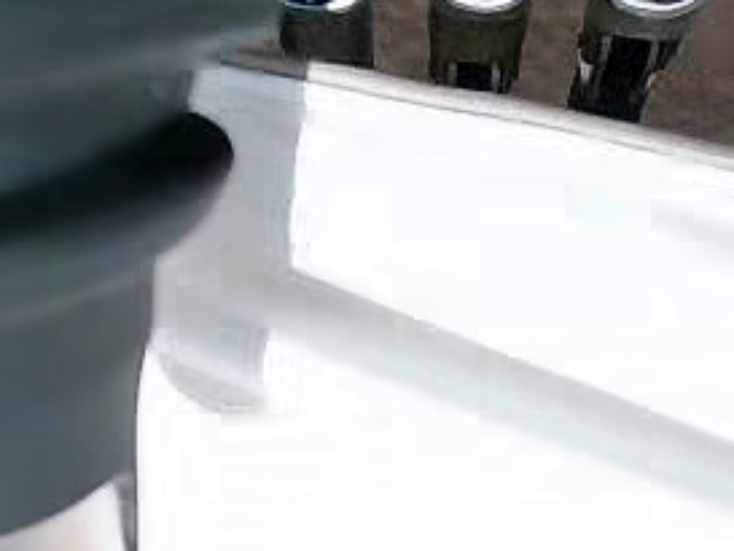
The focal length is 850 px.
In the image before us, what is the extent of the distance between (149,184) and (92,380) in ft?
0.141

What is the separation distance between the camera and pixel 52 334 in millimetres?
107

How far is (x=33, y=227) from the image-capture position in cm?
7.7

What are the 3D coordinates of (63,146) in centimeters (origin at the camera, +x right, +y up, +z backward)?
(-2.7, 1.1, -7.7)

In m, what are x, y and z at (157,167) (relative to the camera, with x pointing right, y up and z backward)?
(-0.020, 0.010, -0.084)

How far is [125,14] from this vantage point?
7.3cm

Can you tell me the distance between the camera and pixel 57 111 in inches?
2.96

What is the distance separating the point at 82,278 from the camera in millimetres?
81

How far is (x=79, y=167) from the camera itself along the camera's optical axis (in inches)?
3.10

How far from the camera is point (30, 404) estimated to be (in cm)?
11.4

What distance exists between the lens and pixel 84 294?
0.084 metres
